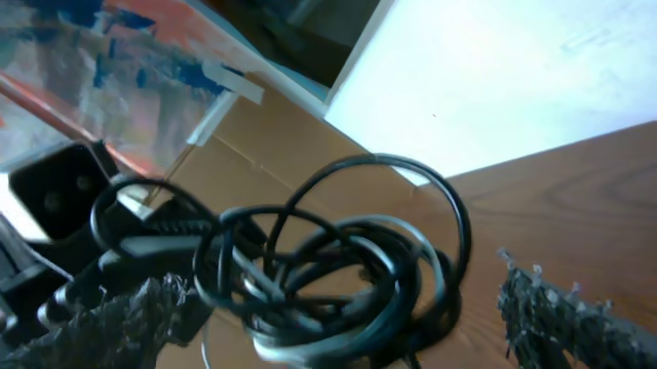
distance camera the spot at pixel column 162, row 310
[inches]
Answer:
3.7 in from the camera.
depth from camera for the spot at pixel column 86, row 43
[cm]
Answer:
Somewhere near 88.8 cm.
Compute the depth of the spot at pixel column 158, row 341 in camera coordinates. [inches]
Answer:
Around 3.6 in.
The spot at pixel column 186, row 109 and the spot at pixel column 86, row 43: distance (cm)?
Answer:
That's roughly 31.2 cm.
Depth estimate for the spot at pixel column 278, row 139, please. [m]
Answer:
0.958 m.
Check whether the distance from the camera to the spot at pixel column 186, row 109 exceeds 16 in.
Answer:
Yes
